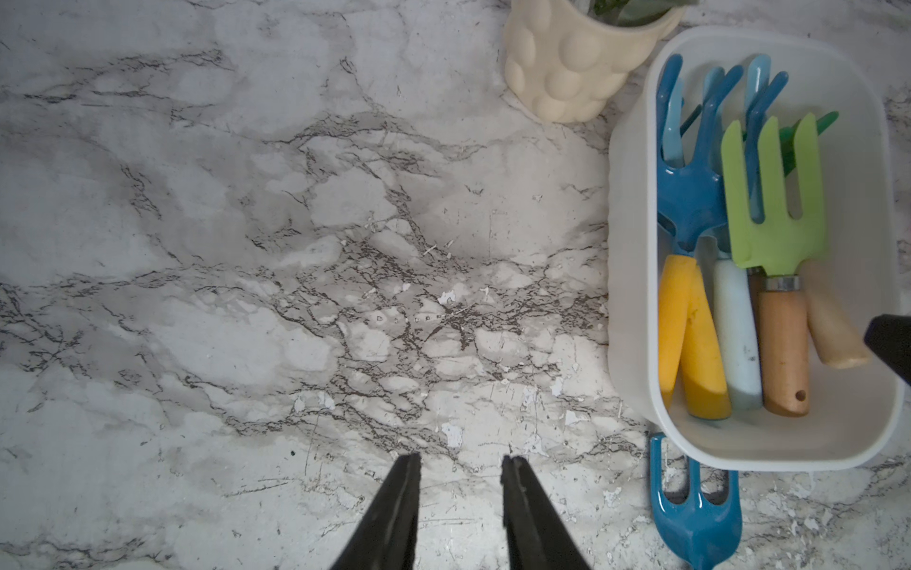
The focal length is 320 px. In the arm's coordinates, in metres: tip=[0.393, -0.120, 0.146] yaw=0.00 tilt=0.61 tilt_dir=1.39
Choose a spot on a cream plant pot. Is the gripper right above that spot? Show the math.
Cream plant pot: at (571, 56)
Going straight down, the gripper lands at: (437, 393)
Offset right in the picture ≈ 0.073 m
Offset up in the picture ≈ 0.187 m
Picture right, in the arm's axes = (cos(yaw), sin(yaw)) = (cos(0.00), sin(0.00)) = (1.000, 0.000)
Picture up, in the arm's axes = (-sin(yaw), cos(yaw)) = (0.000, 1.000)
Move = offset right × picture right + offset up × picture up = 0.073 × (1.000, 0.000) + 0.187 × (0.000, 1.000) = (0.073, 0.187) m
New position = tip + move = (0.393, -0.120) + (0.073, 0.187) = (0.466, 0.067) m
Length of the move = √(0.073² + 0.187²) = 0.201 m
Lined up (within 0.02 m)? 0.201 ≥ 0.02, so no
